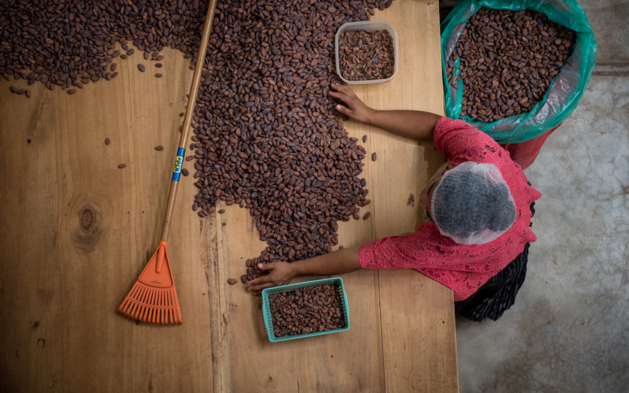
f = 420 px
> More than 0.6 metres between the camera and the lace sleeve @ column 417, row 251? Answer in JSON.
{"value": true}
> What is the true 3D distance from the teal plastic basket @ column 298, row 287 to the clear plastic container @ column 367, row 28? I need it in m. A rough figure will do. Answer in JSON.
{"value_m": 0.9}
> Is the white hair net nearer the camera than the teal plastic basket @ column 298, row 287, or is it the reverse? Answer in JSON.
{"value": "white hair net"}
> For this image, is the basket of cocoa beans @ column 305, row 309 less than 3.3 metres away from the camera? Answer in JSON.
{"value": true}
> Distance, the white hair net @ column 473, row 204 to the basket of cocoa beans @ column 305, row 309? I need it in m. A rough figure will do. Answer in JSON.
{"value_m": 0.6}
